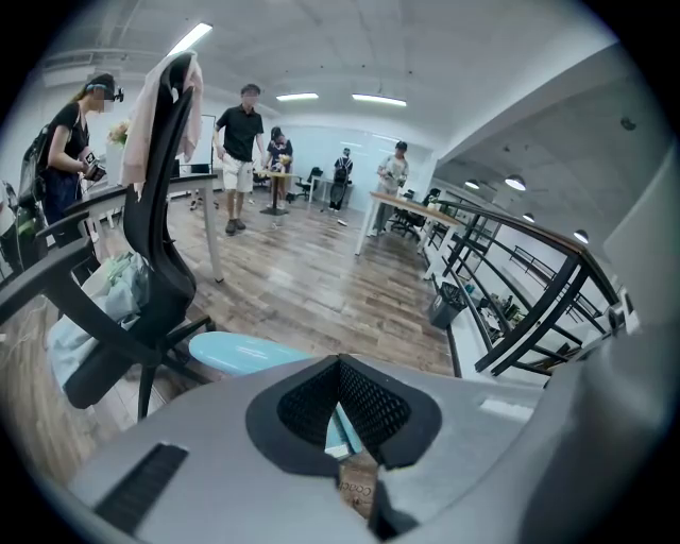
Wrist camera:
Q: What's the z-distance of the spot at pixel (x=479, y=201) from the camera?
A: 4.91 m
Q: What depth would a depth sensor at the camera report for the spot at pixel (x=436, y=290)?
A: 1.65 m
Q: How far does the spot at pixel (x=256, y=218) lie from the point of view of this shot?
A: 2.34 m
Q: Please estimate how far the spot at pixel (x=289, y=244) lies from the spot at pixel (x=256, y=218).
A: 1.09 m
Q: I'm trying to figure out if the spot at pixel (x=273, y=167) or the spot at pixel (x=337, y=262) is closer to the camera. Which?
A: The spot at pixel (x=337, y=262)
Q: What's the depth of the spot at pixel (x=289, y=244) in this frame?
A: 1.78 m
